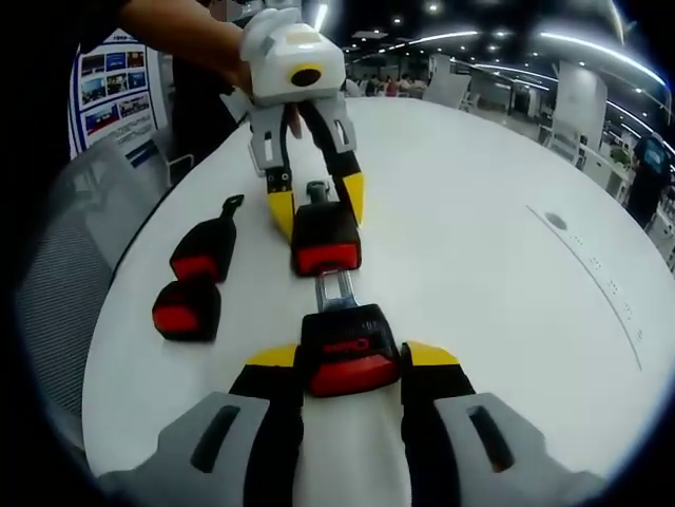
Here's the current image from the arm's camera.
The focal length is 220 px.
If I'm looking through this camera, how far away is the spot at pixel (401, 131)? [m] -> 0.488 metres or so.
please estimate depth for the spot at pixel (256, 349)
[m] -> The depth is 0.127 metres.
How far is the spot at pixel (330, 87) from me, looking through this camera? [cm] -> 14.6 centimetres, roughly.
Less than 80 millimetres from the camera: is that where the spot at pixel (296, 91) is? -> no
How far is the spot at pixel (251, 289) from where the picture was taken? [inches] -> About 6.4 inches from the camera.
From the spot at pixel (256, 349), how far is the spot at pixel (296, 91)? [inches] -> That's roughly 7.6 inches.
